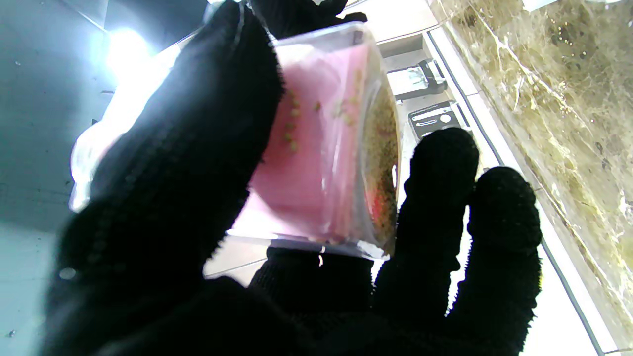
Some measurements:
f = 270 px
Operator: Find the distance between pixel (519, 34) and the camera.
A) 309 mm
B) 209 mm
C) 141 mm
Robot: A
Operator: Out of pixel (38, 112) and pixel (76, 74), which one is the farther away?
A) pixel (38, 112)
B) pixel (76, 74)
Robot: B
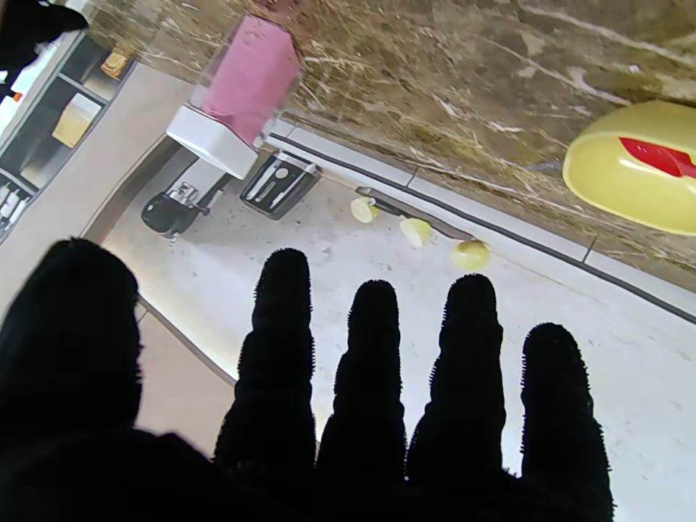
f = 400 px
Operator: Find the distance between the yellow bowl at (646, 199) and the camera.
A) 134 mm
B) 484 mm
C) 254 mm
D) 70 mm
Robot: C
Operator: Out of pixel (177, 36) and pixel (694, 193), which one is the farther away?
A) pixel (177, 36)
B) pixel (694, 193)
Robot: A
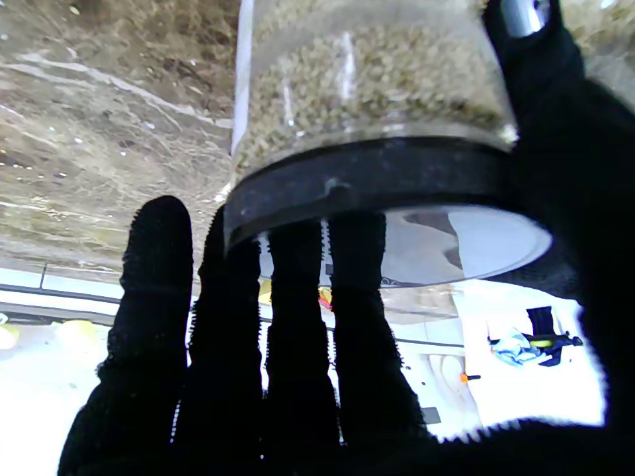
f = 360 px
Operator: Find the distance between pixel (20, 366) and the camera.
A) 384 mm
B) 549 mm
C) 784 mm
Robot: A
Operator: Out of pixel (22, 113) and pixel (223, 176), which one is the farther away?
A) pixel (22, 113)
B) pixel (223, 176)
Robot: B
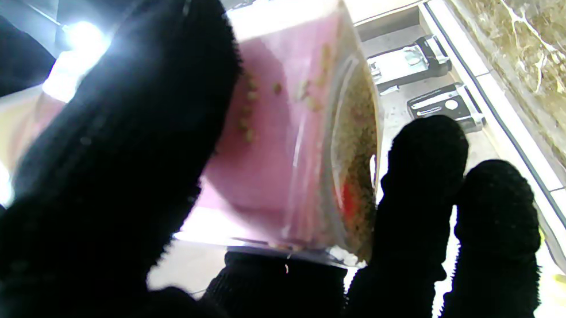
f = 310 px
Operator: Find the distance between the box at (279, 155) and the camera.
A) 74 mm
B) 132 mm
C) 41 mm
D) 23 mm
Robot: A
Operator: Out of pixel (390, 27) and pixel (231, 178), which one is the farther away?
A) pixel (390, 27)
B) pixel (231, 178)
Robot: A
